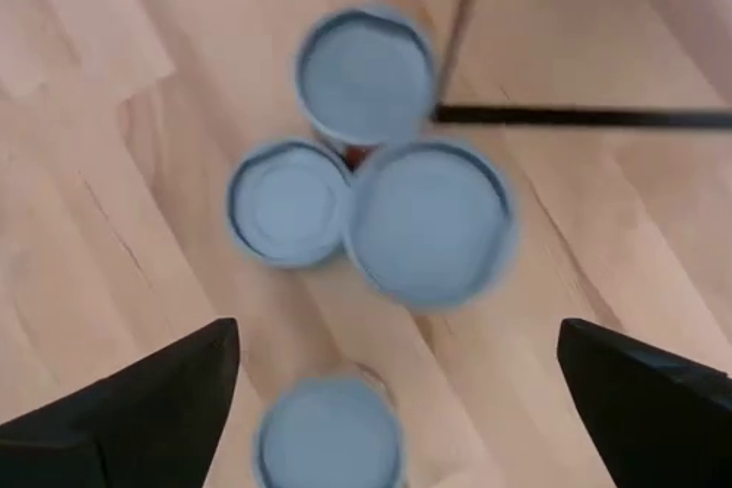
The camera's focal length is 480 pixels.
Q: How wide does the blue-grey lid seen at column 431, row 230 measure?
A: 6.3 centimeters
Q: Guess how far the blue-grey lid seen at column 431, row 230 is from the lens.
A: 18.3 centimeters
